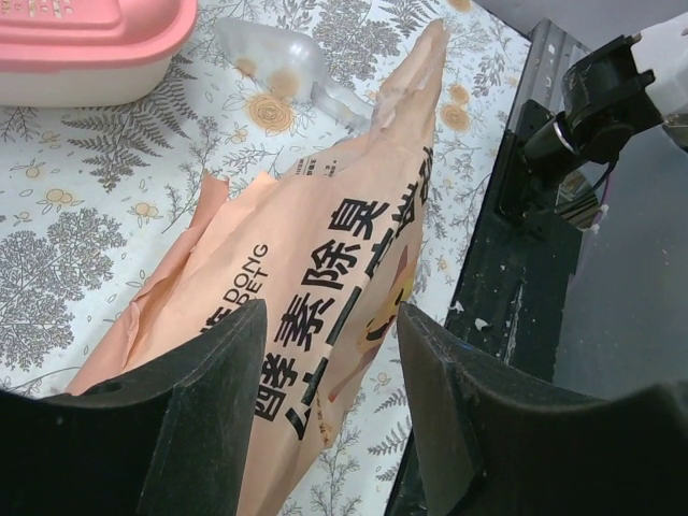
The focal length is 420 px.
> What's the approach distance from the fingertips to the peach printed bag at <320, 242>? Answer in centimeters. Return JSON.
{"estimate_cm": 4.2}
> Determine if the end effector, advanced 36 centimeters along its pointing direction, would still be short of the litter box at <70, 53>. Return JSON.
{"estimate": false}
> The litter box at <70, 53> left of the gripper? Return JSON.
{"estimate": true}
